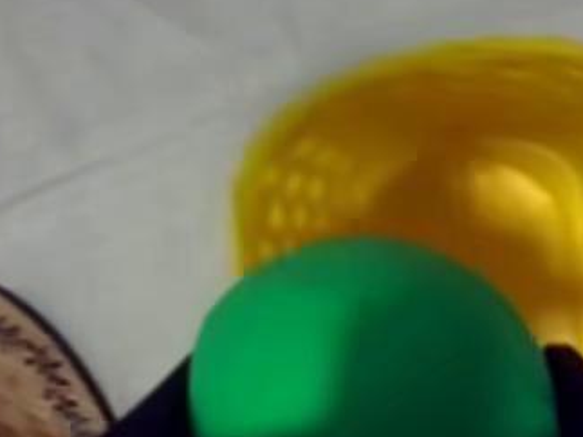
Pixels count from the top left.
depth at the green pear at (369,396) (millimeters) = 97
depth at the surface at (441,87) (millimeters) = 273
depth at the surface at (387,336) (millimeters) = 102
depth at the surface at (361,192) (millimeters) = 343
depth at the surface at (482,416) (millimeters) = 98
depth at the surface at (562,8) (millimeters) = 328
